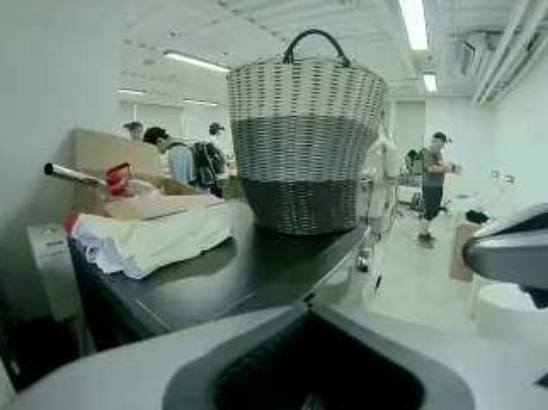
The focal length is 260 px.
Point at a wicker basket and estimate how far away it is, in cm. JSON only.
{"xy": [305, 119], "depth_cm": 55.6}
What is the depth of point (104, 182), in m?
0.856
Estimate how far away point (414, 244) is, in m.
3.317
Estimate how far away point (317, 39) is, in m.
3.308
